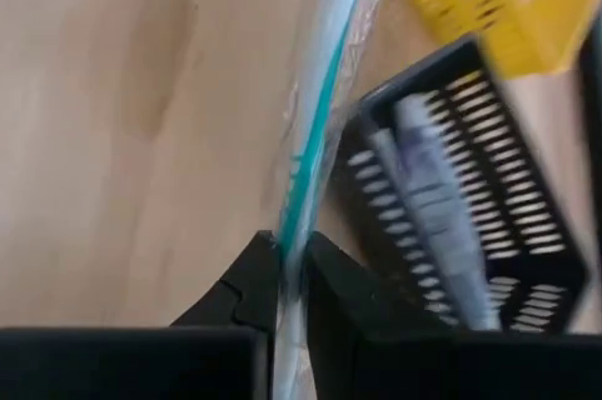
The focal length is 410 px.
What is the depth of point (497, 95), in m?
0.211
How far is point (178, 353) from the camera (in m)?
0.034
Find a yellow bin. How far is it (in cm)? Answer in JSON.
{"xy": [543, 1], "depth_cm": 33.0}
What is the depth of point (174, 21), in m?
0.184
